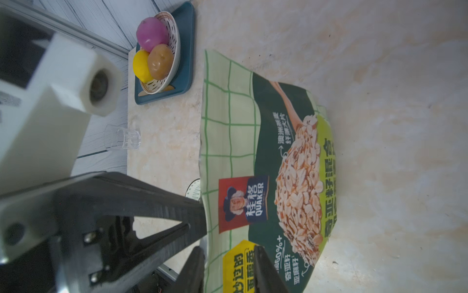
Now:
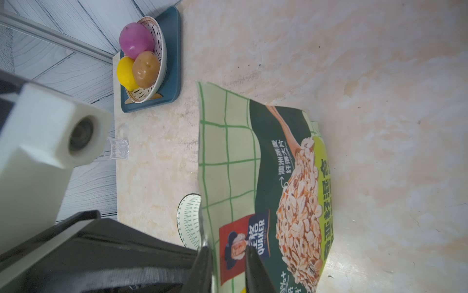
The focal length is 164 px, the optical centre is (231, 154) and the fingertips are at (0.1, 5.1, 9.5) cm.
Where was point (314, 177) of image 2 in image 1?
[315, 152]
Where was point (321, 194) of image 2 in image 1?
[323, 171]
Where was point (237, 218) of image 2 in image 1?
[236, 176]
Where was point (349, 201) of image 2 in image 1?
[356, 187]
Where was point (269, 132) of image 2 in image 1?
[271, 104]
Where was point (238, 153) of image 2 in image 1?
[239, 117]
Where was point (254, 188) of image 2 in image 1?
[253, 152]
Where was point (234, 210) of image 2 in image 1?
[234, 169]
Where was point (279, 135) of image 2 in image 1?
[281, 109]
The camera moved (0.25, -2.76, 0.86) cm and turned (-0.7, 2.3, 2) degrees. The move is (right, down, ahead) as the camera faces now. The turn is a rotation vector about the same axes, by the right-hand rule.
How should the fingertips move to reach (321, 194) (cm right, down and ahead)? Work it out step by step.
Same point in image 1: (323, 171)
Lens distortion: small, but non-square pixels can throw off triangulation
Estimated depth ≈ 17.9 cm
Right of the camera ≈ 9.8 cm
Down from the camera ≈ 4.0 cm
Offset = (right, down, depth) − fingertips = (9.8, 4.0, 17.9) − (0.1, 5.1, 9.5) = (9.7, -1.1, 8.4) cm
Between the fingers? no
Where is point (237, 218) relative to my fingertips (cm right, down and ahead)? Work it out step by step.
Same point in image 1: (236, 176)
Lens distortion: small
Without the rotation = (236, 176) rotated by (0.7, -2.3, -2) degrees = (230, 174)
Shift in y = 174 − 218 = -44 px
Pixels from centre = 174 − 154 = 20 px
Depth = (focal length × move down − pixels from centre × move ahead) / shift = (164 × (-2.76) − 20 × 0.86) / (-44) = (-452.64 − 17.2) / (-44) = -469.84 / (-44) = 10.7 cm
Right of the camera ≈ 0.4 cm
Down from the camera ≈ 3.9 cm
Offset = (right, down, depth) − fingertips = (0.4, 3.9, 10.7) − (0.1, 5.1, 9.5) = (0.3, -1.2, 1.2) cm
Between the fingers? no
